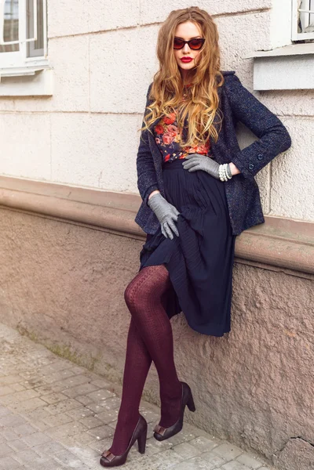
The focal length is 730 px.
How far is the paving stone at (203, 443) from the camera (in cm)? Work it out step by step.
Edge pixels: (189, 442), (217, 445)
Physical size ≈ 15.2 cm
Size in the image = √((217 − 189)² + (445 − 442)²) = 28 px
Distance from the camera = focal length × physical size ÷ size in the image = 730 × 15.2 ÷ 28 = 396.3 cm
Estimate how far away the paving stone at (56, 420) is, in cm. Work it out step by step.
Edge pixels: (39, 417), (73, 419)
Physical size ≈ 19.1 cm
Size in the image = √((73 − 39)² + (419 − 417)²) = 34 px
Distance from the camera = focal length × physical size ÷ size in the image = 730 × 19.1 ÷ 34 = 410.1 cm
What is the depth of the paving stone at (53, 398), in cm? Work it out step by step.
Edge pixels: (40, 398), (66, 399)
Physical size ≈ 16.4 cm
Size in the image = √((66 − 40)² + (399 − 398)²) = 26 px
Distance from the camera = focal length × physical size ÷ size in the image = 730 × 16.4 ÷ 26 = 460.5 cm
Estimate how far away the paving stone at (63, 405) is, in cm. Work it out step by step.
Edge pixels: (44, 407), (84, 407)
Physical size ≈ 23.9 cm
Size in the image = 84 − 44 = 40 px
Distance from the camera = focal length × physical size ÷ size in the image = 730 × 23.9 ÷ 40 = 436.2 cm
